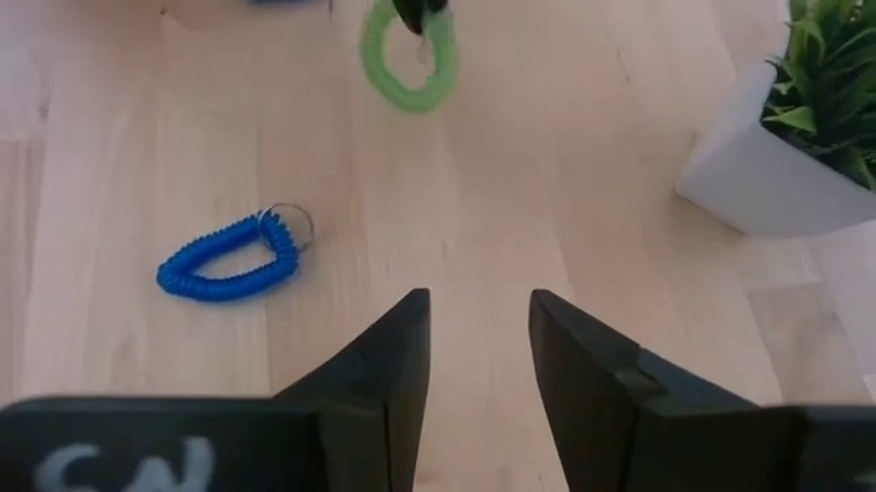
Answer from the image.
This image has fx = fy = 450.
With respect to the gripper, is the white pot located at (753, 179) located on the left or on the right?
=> Going by the photo, right.
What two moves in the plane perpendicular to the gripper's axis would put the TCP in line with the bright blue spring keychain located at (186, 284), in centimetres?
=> To center the bright blue spring keychain located at (186, 284) on the tool axis, the gripper moves 11.4 cm left and 2.4 cm down.
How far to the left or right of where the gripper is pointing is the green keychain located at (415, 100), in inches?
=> 0.8 in left to line up with the green keychain located at (415, 100).
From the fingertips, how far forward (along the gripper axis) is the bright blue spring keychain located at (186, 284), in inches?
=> Still 2.8 in.
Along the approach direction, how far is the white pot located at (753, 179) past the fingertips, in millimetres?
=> I'd say 97 mm.
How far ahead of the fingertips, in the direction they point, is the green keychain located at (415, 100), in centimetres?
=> 13.1 cm or so.
